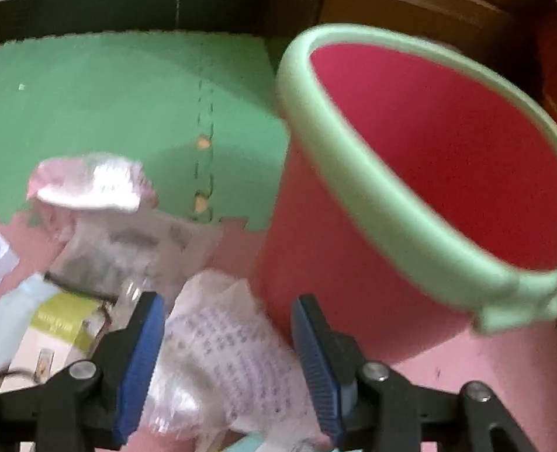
Input: Can you see a greyish bag?
Output: Yep.
Input: Can you see a yellow-green packet?
Output: Yep.
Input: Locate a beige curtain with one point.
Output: I can't see the beige curtain here.
Input: Find a crumpled white printed wrapper. Give the pixel, then the depth in centimeters.
Output: (235,348), 24.2 cm
Input: Between the spot at (116,281) and the spot at (350,402), which is at greater depth?
Output: The spot at (116,281).
Input: Is the spot at (369,223) further away from the camera than the pink wrapper?
Output: Nope.
